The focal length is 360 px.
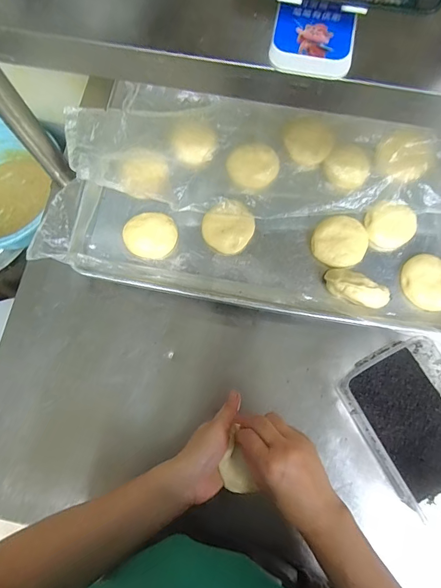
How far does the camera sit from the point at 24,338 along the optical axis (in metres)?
0.54

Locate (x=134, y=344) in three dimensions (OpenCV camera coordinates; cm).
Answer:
(-13.1, 7.6, 55.0)

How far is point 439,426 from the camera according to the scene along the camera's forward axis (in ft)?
1.65

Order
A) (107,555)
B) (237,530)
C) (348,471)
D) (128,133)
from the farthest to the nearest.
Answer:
1. (237,530)
2. (348,471)
3. (128,133)
4. (107,555)

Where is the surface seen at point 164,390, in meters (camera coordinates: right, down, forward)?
(-0.086, 0.148, 0.553)

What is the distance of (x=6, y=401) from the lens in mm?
527

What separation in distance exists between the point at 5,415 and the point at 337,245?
560mm

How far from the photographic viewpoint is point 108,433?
0.53 metres

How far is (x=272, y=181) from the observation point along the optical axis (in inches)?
23.21

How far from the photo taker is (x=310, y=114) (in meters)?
0.62

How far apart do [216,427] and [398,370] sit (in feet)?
0.93

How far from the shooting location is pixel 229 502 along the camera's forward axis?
0.57 m

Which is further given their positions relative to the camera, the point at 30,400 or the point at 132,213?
the point at 132,213

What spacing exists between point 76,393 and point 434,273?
57.3 cm

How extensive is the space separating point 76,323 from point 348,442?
439mm

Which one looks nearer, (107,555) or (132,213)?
(107,555)

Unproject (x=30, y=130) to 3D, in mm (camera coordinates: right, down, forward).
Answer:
(-258, -222, 490)

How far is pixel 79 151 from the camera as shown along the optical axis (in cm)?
43.9

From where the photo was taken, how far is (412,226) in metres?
0.58

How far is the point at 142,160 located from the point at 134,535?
44.1 cm

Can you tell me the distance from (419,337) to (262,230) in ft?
0.91

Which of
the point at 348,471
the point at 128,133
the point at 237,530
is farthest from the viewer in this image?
the point at 237,530

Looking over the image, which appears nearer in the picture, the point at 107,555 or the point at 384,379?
the point at 107,555
